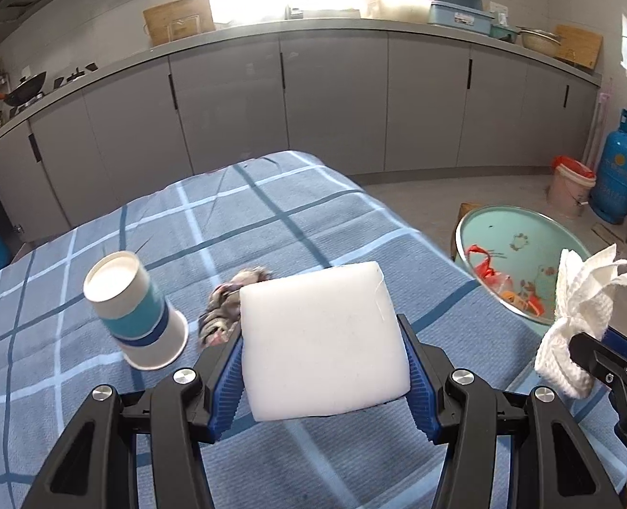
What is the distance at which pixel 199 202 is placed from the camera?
0.402m

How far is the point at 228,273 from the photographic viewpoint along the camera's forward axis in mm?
293

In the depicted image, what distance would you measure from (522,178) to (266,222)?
169.0cm

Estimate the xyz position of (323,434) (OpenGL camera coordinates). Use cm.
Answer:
(0.6, -12.1, -17.3)

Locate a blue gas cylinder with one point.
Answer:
[617,167]

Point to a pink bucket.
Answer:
[569,186]

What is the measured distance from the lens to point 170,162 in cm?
110.4

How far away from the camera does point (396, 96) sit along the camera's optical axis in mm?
1062

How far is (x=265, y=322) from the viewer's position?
10.1cm

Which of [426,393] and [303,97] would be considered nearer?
[426,393]

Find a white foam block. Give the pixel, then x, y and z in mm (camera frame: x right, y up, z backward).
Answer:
(324, 340), at (3, -28, -95)

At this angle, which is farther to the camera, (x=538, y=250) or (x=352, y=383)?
(x=538, y=250)

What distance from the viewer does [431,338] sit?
0.220 meters

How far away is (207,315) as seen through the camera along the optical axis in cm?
22.9

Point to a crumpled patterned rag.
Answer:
[225, 306]

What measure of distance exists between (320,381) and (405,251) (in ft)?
0.762

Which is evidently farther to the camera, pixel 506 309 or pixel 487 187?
pixel 487 187

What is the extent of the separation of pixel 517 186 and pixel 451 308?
5.051 ft

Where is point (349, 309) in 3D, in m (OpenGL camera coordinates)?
(0.012, -0.019, -0.100)

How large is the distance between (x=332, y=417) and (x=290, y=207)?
0.859 ft

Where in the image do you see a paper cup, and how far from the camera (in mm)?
[137, 310], 182 mm

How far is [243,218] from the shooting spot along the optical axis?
14.32 inches

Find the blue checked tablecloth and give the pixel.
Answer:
(30, 419)
